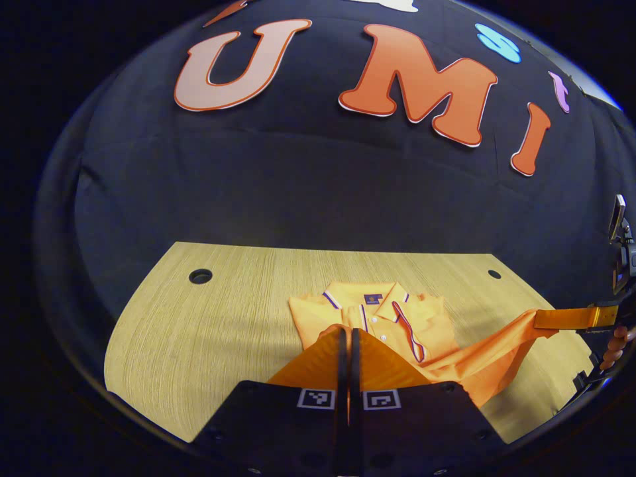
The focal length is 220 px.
The depth of the orange shirt at (381, 318) minus the depth of the wooden table at (209, 337) comes out to 0.065 meters.
Depth-wise, pixel (493, 277) exceeds pixel (396, 308) by 0.117 meters.
The camera is separated from pixel (413, 276) by 0.496 meters.
The camera sees pixel (507, 135) at a depth of 0.342 meters.
